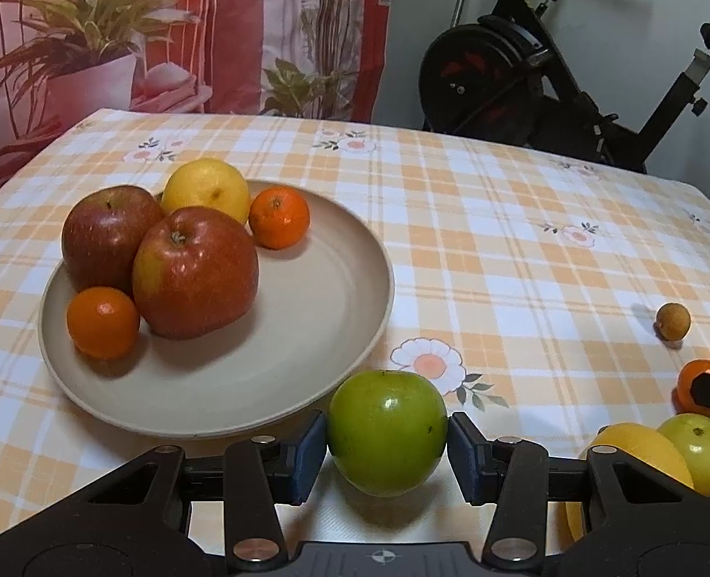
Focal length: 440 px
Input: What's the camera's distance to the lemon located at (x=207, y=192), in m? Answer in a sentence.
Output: Relative to the camera, the lemon located at (x=207, y=192) sits at a depth of 0.234 m.
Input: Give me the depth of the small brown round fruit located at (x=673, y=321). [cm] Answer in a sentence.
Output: In this image, the depth of the small brown round fruit located at (x=673, y=321) is roughly 24.6 cm.
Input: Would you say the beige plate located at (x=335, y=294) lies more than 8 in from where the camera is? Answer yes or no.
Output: Yes
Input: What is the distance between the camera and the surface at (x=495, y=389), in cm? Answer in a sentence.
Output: The surface at (x=495, y=389) sits 21.8 cm from the camera.
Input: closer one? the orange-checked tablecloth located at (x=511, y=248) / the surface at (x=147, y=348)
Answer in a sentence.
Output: Checking the orange-checked tablecloth located at (x=511, y=248) against the surface at (x=147, y=348), the one with less depth is the surface at (x=147, y=348).
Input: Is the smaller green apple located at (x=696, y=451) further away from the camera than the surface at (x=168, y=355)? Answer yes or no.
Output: No
